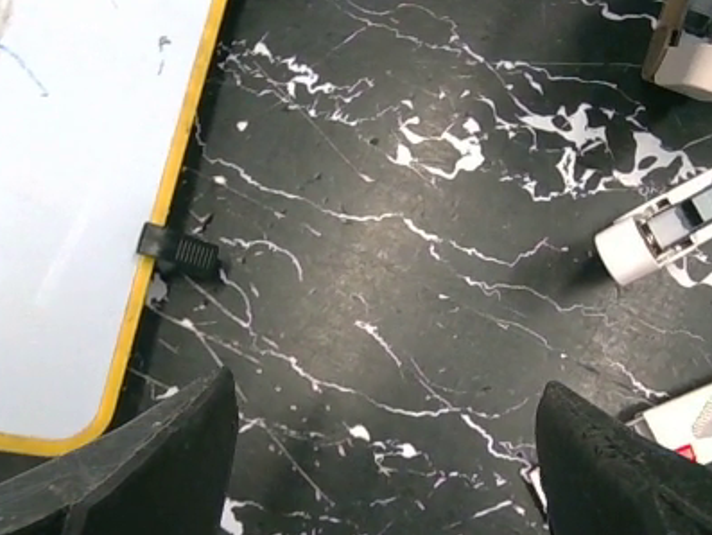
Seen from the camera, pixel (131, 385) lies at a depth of 30.8 centimeters.
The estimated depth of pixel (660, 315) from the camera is 30.7 centimeters.
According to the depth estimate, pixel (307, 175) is 32.1 centimeters from the camera.
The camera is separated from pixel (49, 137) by 26.9 centimeters.
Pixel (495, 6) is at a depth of 33.1 centimeters.
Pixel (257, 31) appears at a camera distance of 33.1 centimeters.
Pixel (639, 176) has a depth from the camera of 31.7 centimeters.
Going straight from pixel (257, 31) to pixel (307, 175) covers 7.2 centimeters.
